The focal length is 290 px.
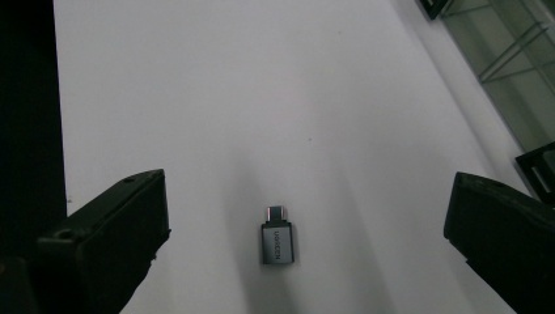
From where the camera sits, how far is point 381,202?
0.141m

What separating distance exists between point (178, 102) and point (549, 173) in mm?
184

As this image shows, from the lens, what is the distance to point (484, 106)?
15.5 cm

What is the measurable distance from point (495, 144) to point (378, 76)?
0.070m

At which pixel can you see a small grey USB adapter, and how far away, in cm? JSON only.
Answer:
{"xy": [276, 237], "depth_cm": 13.2}

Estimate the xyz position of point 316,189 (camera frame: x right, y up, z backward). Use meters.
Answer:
(0.020, -0.016, -0.145)

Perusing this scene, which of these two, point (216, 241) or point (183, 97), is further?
point (183, 97)

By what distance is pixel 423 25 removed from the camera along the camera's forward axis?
0.174 meters

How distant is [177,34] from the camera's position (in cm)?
18.0

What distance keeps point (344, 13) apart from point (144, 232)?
171 millimetres

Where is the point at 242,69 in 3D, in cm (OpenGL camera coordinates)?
(-2.0, 5.2, -16.9)

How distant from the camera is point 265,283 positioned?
13.2cm

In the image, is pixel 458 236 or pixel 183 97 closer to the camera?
pixel 458 236

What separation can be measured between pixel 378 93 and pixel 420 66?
0.032 metres

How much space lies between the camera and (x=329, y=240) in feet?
0.448

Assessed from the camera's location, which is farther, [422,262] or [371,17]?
[371,17]

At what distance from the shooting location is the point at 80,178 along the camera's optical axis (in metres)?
0.152

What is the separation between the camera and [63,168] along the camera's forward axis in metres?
0.155
